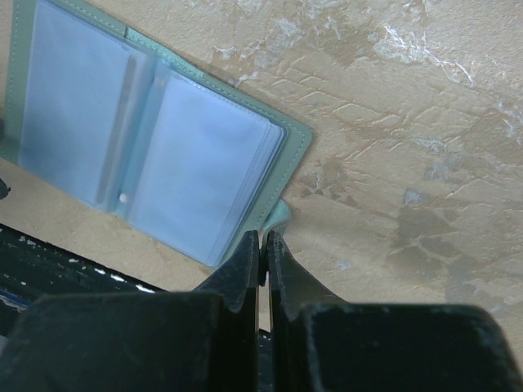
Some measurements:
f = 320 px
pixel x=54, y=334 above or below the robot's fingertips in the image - below
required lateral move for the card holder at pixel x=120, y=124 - left
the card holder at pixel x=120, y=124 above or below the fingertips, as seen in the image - above
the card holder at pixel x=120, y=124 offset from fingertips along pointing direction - 6.0 cm
